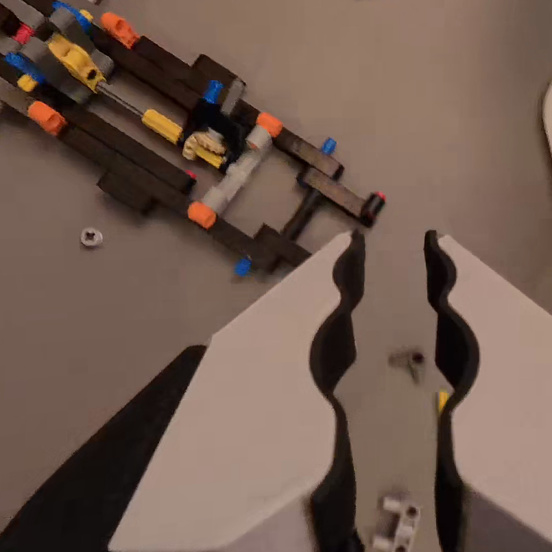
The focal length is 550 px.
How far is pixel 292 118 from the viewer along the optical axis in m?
0.255

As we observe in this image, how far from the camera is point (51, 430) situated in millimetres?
249

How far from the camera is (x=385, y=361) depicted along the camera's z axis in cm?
23.7

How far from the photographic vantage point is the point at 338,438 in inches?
2.99

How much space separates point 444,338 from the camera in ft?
0.344

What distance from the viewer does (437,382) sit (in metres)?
0.233

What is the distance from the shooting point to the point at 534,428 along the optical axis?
0.235 ft

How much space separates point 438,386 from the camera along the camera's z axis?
0.764 feet

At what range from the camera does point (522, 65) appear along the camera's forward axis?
0.805ft
